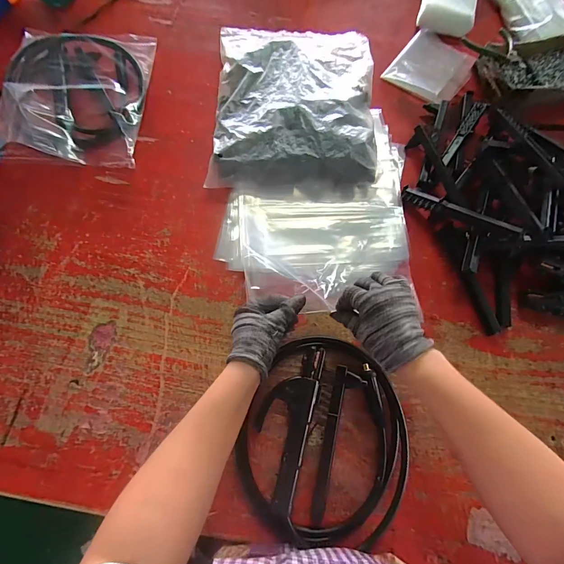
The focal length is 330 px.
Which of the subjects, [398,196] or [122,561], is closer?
[122,561]

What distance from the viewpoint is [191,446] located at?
0.318 metres

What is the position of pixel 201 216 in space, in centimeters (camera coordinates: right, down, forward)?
(-13.3, -10.8, 54.4)

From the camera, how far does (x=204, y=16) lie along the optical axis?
0.707 metres

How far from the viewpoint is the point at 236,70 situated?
62.0 cm

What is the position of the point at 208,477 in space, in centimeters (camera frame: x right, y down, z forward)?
(-7.2, 19.0, 32.1)

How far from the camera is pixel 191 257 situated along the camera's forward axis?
52.1 centimetres

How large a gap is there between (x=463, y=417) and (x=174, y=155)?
22.60 inches

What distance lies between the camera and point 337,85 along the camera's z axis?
0.570m

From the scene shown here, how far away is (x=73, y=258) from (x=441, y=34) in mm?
834

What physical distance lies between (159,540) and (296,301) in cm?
26.8

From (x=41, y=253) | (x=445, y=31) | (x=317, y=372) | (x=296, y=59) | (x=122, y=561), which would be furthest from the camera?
(x=445, y=31)

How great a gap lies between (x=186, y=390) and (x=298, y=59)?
593 millimetres

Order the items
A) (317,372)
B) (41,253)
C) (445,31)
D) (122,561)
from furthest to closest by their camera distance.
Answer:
(445,31), (41,253), (317,372), (122,561)

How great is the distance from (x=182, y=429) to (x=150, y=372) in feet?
0.530

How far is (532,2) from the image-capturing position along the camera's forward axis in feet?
2.214

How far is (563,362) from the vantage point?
1.555 ft

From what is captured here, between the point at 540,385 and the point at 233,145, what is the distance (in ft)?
1.916

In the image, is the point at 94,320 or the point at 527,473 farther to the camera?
the point at 94,320

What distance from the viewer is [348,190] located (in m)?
0.567

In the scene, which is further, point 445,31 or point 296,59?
point 445,31

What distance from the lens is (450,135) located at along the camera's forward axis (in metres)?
0.609

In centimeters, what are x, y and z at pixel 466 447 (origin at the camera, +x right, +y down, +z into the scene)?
(17.6, 15.9, 31.6)
